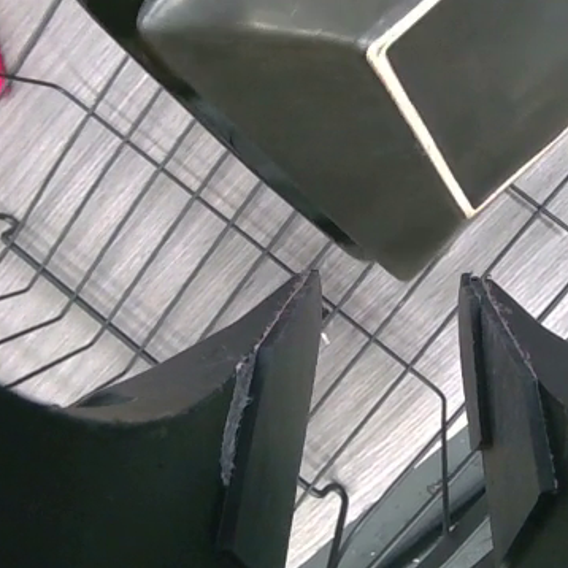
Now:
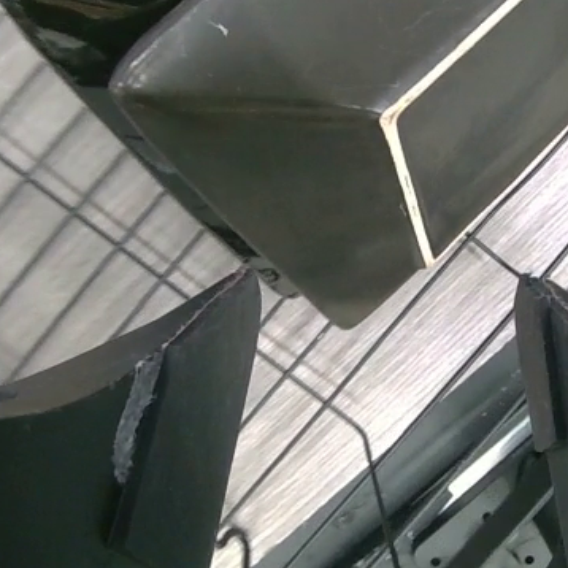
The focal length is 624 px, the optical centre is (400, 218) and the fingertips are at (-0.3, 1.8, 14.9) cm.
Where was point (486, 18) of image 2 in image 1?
out of view
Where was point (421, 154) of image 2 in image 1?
[429, 95]
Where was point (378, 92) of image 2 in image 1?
[363, 27]
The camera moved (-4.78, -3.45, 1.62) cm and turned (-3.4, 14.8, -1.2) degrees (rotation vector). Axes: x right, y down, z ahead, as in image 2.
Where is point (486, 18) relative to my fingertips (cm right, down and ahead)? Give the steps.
Match in image 1: out of view, so can't triangulate
Depth ≈ 15.8 cm
Right of the camera = (x − centre x) × depth ÷ focal length = (486 − 400) × 15.8 ÷ 624 = 2.2 cm
Down from the camera = (y − centre y) × depth ÷ focal length = (18 − 218) × 15.8 ÷ 624 = -5.1 cm
Offset = (right, down, depth) − fingertips = (2.2, -5.1, 15.8) − (-0.3, 1.8, 14.9) = (2.5, -6.9, 0.9) cm
Is that point where the fingertips would close? no
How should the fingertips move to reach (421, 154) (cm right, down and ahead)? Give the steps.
Match in image 1: (429, 95)
Lens distortion: small
Corrected for the turn = (429, 95) rotated by (3.4, -14.8, 1.2) degrees = (268, 52)
Parallax in x = 268 − 421 = -153 px
Pixels from centre = 268 − 400 = -132 px
Depth = (focal length × move right − pixels from centre × move ahead) ÷ parallax = (624 × (-4.78) − (-132) × 1.62) ÷ (-153) = (-2982.72 − (-213.84)) ÷ (-153) = -2768.88 ÷ (-153) = 18.1 cm
Right of the camera = (x − centre x) × depth ÷ focal length = (421 − 400) × 18.1 ÷ 624 = 0.6 cm
Down from the camera = (y − centre y) × depth ÷ focal length = (154 − 218) × 18.1 ÷ 624 = -1.9 cm
Offset = (right, down, depth) − fingertips = (0.6, -1.9, 18.1) − (-0.3, 1.8, 14.9) = (0.9, -3.7, 3.2) cm
Is that point where the fingertips would close? no
